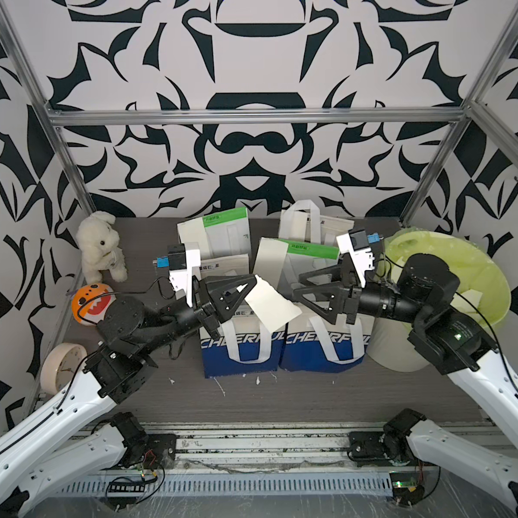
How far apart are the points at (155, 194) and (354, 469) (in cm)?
101.1
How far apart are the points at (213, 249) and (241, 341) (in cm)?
28.4
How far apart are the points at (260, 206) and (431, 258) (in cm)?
82.8
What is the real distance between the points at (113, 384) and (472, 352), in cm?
50.2
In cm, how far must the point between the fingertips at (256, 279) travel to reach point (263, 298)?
3.5
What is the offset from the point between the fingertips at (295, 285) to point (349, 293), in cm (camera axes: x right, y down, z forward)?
7.4, 0.7, -5.8
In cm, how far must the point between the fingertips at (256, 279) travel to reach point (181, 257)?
12.9
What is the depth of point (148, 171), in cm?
113.4
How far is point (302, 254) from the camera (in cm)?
82.6
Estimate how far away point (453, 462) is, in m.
0.56
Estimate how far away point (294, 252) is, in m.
0.83
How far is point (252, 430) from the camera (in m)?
0.79
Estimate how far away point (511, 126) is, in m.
0.82
